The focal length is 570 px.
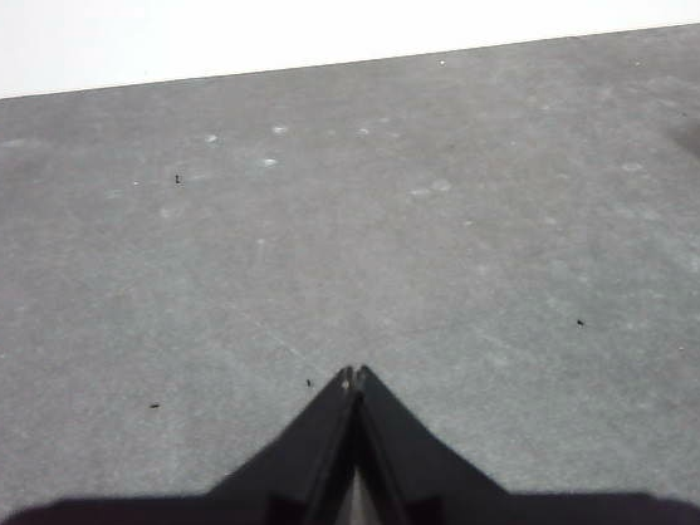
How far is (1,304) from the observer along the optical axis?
340mm

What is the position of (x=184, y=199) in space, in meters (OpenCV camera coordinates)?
(-0.127, -0.049, 0.440)

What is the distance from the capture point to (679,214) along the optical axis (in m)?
0.388

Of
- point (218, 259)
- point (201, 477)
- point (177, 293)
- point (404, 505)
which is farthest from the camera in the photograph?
point (218, 259)

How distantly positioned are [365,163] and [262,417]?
0.272 metres

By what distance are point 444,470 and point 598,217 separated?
349 mm

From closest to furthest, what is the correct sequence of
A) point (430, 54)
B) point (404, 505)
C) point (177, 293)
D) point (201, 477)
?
point (404, 505) < point (201, 477) < point (177, 293) < point (430, 54)

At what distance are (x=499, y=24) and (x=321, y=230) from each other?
0.502 m

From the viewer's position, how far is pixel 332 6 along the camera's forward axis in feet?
2.259

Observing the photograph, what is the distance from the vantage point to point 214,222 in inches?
16.10

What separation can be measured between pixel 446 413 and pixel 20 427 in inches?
7.66

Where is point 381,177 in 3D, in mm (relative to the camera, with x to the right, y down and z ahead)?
(25, -68, 457)

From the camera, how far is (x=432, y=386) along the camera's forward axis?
271 mm

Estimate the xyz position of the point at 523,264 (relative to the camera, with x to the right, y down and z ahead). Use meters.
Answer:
(0.106, 0.001, 0.349)

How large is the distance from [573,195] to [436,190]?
0.099m

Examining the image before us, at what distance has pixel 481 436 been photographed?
0.807ft

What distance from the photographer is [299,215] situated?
0.412 metres

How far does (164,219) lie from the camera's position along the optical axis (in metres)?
0.416

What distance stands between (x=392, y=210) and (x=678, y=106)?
33.5cm

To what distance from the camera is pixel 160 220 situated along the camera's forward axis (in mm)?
414

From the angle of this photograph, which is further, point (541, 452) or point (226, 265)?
point (226, 265)

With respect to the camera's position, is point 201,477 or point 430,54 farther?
point 430,54

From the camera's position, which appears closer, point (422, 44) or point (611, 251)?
point (611, 251)
